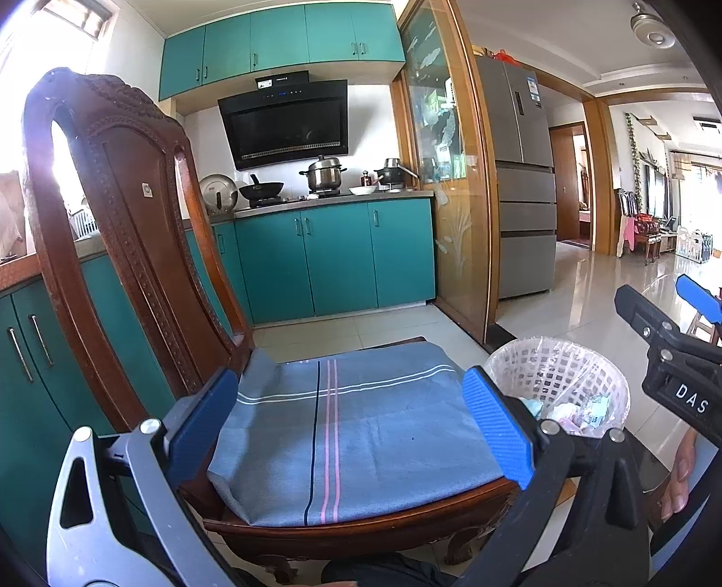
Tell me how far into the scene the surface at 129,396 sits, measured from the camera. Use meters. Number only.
0.19
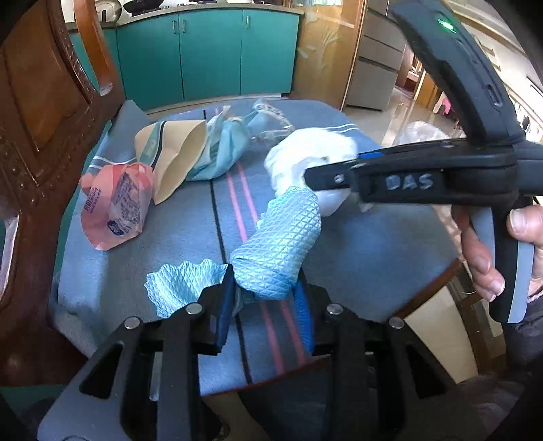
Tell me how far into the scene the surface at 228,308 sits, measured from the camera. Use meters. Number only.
0.09
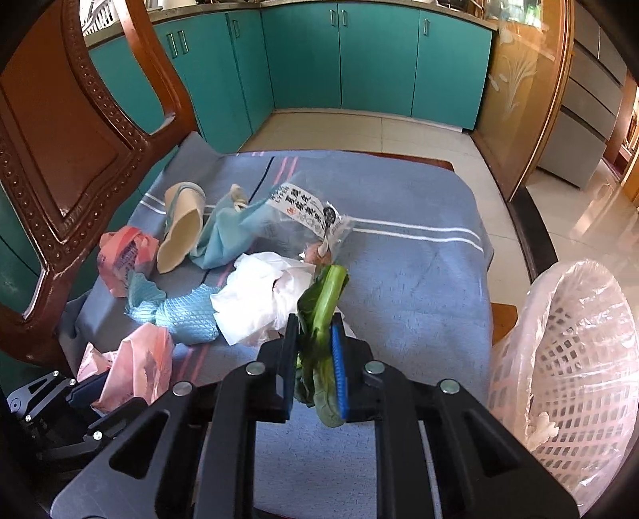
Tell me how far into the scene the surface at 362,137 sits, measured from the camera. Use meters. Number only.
1.16
